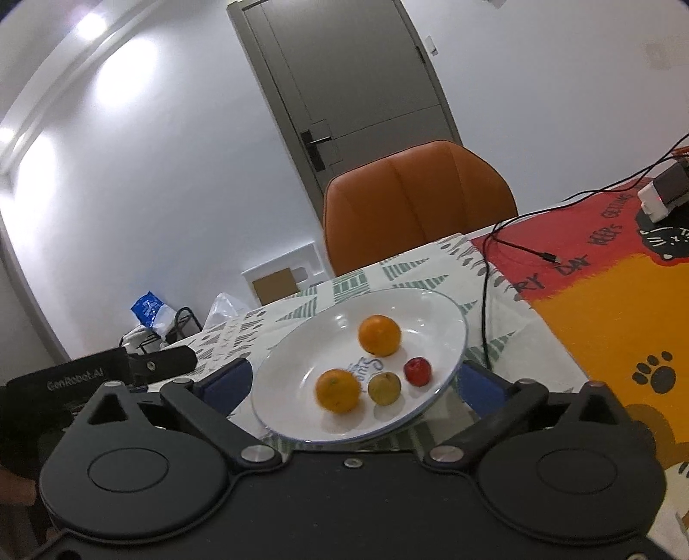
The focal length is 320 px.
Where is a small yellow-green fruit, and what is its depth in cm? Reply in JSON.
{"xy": [384, 388], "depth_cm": 24.7}
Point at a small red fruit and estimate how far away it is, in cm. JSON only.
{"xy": [417, 371], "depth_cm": 25.1}
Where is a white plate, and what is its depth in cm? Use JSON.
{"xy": [448, 315], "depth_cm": 28.4}
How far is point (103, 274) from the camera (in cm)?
178.8
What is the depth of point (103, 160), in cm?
150.1
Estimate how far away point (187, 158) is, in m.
1.563
